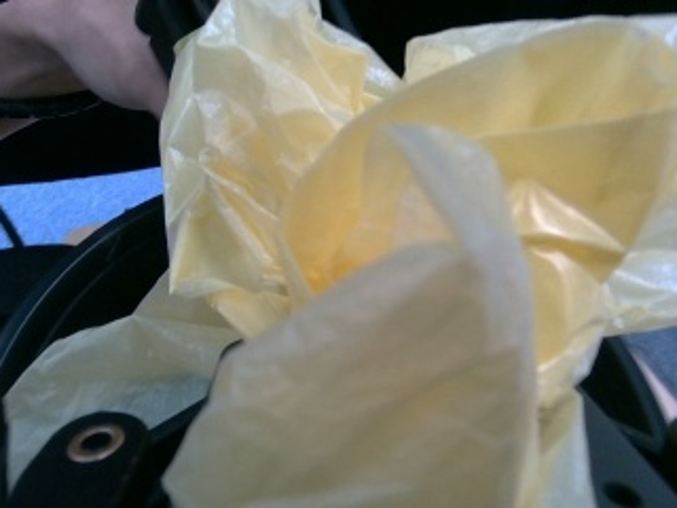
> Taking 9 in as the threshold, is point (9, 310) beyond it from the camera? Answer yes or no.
yes
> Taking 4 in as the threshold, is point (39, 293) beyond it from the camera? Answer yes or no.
yes
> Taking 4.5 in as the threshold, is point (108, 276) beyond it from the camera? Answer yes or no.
yes
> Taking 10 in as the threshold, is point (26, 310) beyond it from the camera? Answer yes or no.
no
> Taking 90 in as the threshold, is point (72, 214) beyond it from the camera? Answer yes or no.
no
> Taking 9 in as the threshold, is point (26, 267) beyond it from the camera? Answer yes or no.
yes
